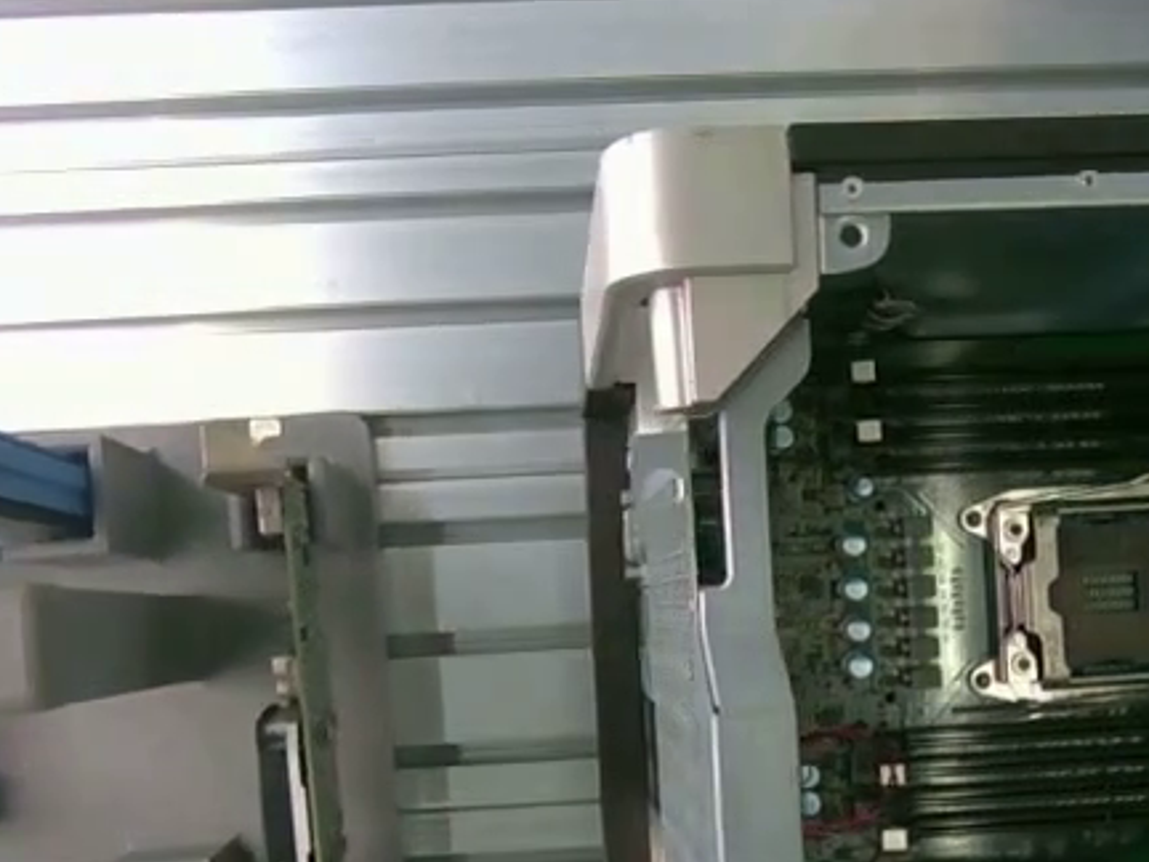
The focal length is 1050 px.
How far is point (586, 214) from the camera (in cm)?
38.2
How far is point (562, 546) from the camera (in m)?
0.378
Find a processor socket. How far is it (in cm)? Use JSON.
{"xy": [1113, 573], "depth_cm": 36.2}
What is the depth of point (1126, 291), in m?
0.326
